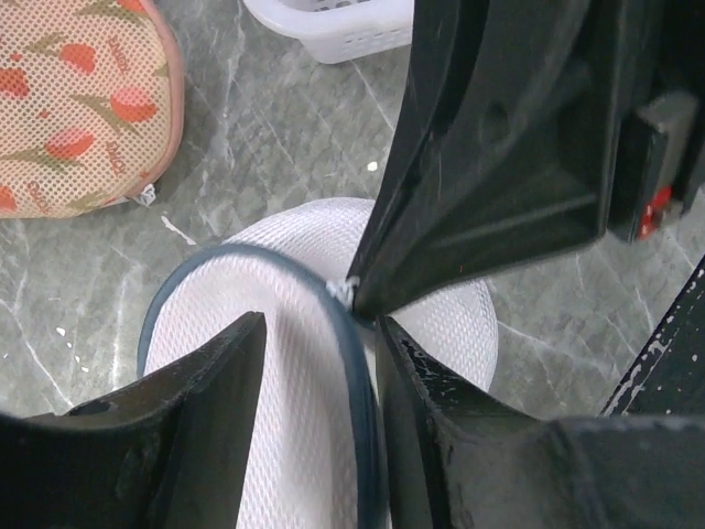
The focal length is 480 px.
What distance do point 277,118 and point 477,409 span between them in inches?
11.65

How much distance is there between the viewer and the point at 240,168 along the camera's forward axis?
0.329 metres

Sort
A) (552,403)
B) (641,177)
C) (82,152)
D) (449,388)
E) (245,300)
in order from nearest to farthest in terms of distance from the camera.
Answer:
1. (449,388)
2. (641,177)
3. (245,300)
4. (82,152)
5. (552,403)

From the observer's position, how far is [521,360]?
12.71 inches

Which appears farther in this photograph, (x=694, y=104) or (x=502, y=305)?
(x=502, y=305)

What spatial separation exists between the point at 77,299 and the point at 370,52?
10.32 inches

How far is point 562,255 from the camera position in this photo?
0.148 metres

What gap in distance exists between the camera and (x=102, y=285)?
316mm

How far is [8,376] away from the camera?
307mm

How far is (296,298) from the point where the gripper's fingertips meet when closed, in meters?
0.013

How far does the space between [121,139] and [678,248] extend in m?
0.380

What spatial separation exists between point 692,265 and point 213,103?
355 mm

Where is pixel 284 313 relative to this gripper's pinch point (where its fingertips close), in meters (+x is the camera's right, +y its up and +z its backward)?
(-0.012, 0.002, -0.008)

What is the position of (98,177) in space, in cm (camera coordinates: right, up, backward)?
(-15.6, 5.3, -28.6)

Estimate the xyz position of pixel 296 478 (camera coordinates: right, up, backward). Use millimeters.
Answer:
(-16, -60, -132)

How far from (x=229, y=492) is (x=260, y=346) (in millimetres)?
44

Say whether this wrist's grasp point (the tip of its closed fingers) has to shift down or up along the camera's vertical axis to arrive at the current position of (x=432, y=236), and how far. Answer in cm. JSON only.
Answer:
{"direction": "up", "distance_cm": 2.6}

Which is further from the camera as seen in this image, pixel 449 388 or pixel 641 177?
pixel 641 177

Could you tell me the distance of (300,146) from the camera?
1.092 ft

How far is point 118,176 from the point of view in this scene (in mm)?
289

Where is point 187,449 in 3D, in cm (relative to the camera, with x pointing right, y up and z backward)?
(-2.5, -2.8, -7.1)

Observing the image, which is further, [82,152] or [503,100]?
[82,152]

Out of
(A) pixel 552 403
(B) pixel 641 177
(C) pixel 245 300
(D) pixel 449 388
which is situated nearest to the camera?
(D) pixel 449 388

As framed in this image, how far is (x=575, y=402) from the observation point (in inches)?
12.66

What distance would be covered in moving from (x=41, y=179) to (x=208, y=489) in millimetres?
272

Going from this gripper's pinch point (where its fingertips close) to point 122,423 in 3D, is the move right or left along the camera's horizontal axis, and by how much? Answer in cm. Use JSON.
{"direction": "left", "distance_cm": 1.6}

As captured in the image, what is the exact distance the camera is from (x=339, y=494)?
122 millimetres
